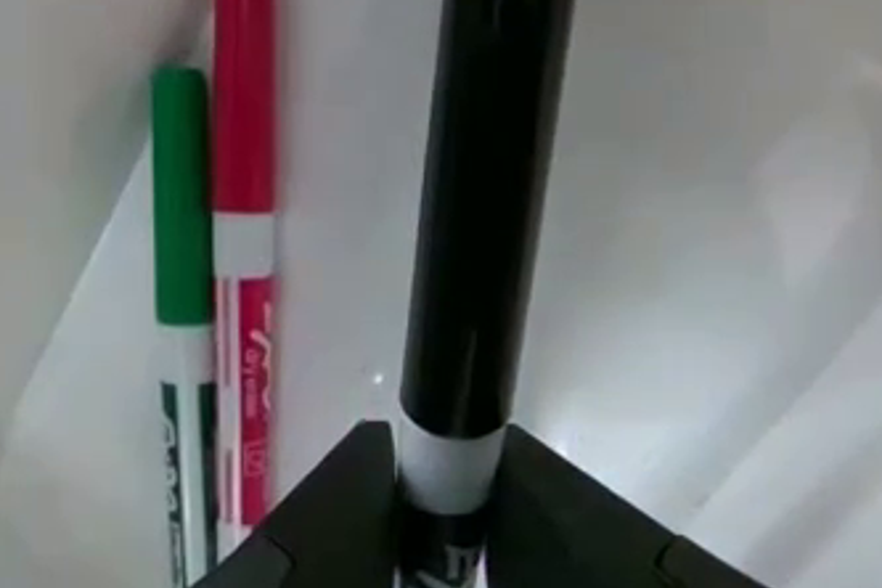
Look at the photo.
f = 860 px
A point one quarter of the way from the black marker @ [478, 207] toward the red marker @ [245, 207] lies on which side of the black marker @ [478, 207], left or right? Left
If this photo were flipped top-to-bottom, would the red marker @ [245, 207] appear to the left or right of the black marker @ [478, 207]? Left
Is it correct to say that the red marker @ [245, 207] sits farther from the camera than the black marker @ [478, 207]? Yes
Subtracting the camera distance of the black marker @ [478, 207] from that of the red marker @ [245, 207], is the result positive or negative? Positive
